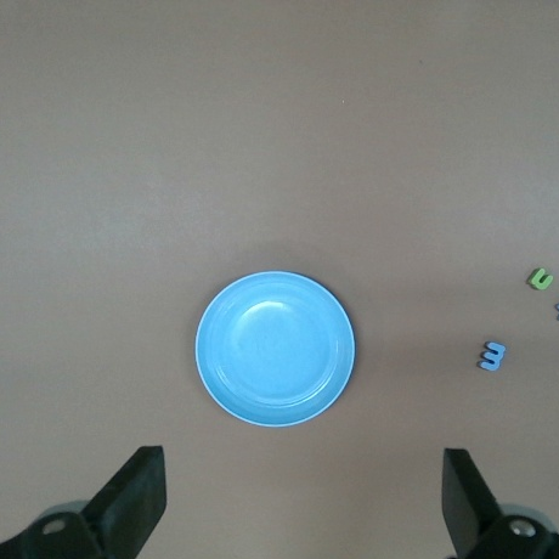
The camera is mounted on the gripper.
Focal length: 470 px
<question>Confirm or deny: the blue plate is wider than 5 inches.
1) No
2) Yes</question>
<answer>2)</answer>
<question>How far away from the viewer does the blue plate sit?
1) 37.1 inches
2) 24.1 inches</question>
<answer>2)</answer>
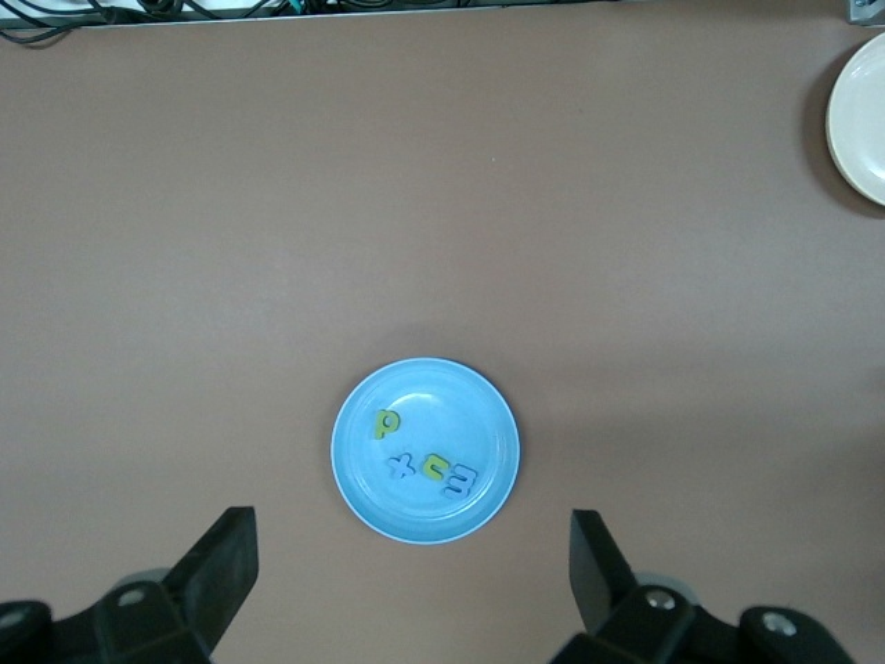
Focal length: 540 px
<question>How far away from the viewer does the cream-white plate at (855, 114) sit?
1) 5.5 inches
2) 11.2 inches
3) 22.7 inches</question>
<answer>3)</answer>
